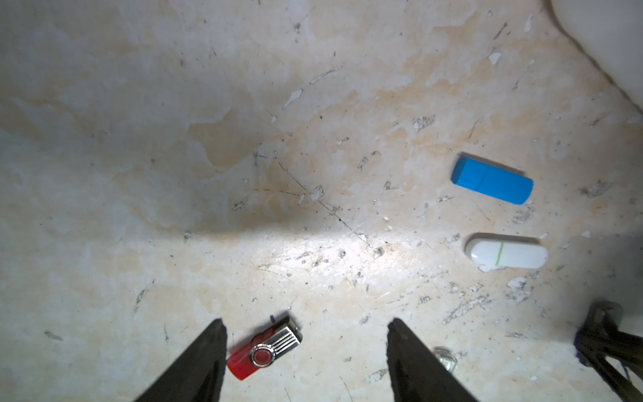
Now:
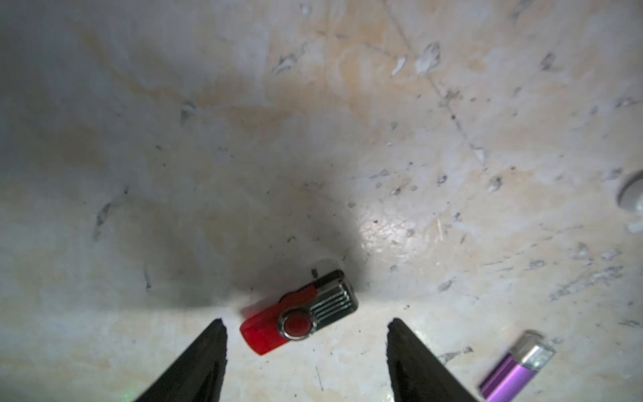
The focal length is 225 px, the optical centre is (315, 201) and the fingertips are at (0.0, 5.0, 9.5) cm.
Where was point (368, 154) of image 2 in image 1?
[293, 246]
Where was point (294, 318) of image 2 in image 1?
[260, 351]
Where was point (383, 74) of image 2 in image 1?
[293, 203]
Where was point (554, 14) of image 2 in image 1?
[382, 162]
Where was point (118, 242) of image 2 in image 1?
[149, 312]
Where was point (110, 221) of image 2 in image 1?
[144, 300]
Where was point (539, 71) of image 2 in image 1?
[384, 190]
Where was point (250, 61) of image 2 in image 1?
[219, 207]
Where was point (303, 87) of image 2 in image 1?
[250, 216]
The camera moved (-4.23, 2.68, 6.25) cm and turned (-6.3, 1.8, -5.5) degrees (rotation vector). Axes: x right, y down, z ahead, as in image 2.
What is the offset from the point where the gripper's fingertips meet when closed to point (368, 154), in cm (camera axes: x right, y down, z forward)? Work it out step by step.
In image 1: (293, 246)
Lens distortion: small
With the camera's turn undone = (293, 246) rotated by (6.3, -1.8, 5.5) degrees = (283, 218)
Shift in x = 283 - 368 = -85 px
Pixels from centre = 283 - 315 = -32 px
Depth = (focal length · move right - pixels from centre · move ahead) / shift = (225 · (-4.23) - (-32) · 6.25) / (-85) = (-951.75 - (-200)) / (-85) = -751.75 / (-85) = 8.8 cm
Right of the camera = (x - centre x) · depth / focal length = (368 - 315) · 8.8 / 225 = 2.1 cm
Down from the camera = (y - centre y) · depth / focal length = (154 - 201) · 8.8 / 225 = -1.8 cm
From the fingertips = (right, down, depth) - fingertips = (2.1, -1.8, 8.8) - (0.0, 5.0, 9.5) = (2.1, -6.8, -0.7) cm
Between the fingers? no
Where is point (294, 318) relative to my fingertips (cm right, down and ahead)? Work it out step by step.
In image 1: (260, 351)
Lens distortion: small
With the camera's turn undone = (260, 351) rotated by (6.3, -1.8, 5.5) degrees = (244, 313)
Shift in x = 244 - 294 = -50 px
Pixels from centre = 244 - 315 = -71 px
Depth = (focal length · move right - pixels from centre · move ahead) / shift = (225 · (-4.23) - (-71) · 6.25) / (-50) = (-951.75 - (-443.75)) / (-50) = -508 / (-50) = 10.2 cm
Right of the camera ≈ -1.0 cm
Down from the camera ≈ 5.0 cm
From the fingertips = (right, down, depth) - fingertips = (-1.0, 5.0, 10.2) - (0.0, 5.0, 9.5) = (-1.0, 0.0, 0.7) cm
Between the fingers? maybe
